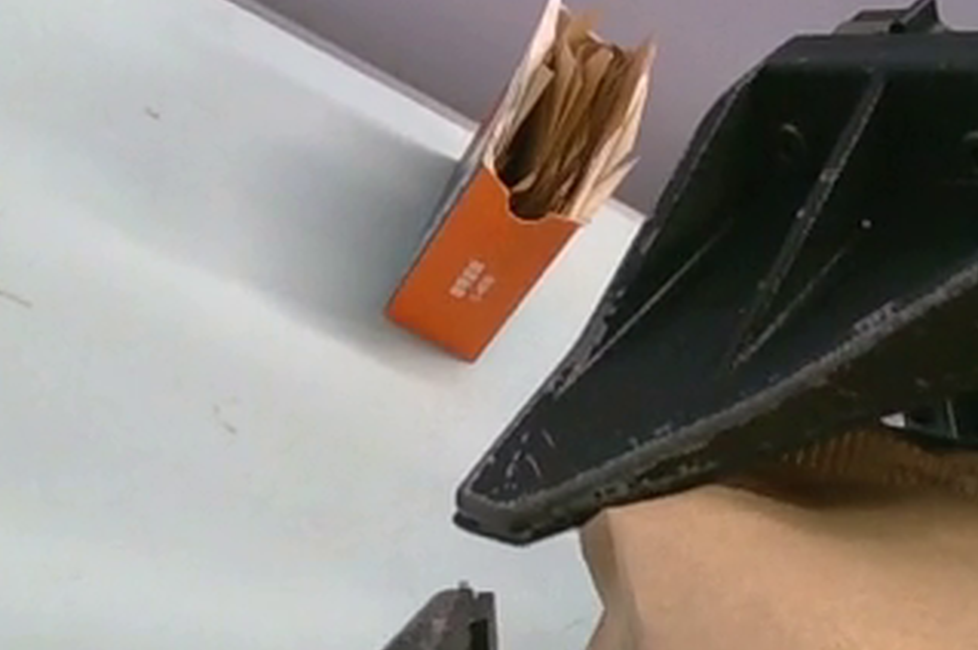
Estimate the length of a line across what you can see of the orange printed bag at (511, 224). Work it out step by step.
Physical size ≈ 17.6 cm
Edge pixels: (443, 347), (612, 45)
Size in the image = √((612 - 443)² + (347 - 45)²) = 346 px
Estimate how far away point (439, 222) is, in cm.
58.6
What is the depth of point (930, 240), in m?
0.156
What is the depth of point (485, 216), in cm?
55.8
